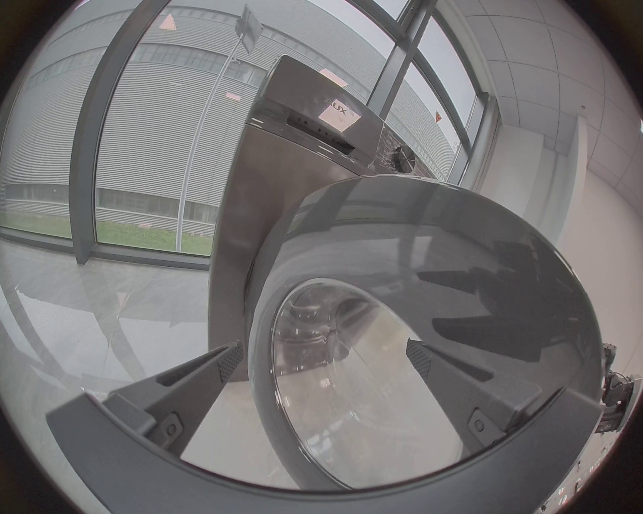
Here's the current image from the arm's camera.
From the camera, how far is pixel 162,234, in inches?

30.2

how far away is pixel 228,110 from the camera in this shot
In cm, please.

63.6

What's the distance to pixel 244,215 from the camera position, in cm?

25.2

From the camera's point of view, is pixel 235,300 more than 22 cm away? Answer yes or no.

yes

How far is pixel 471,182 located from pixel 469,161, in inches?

10.9

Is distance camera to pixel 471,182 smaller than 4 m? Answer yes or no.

yes

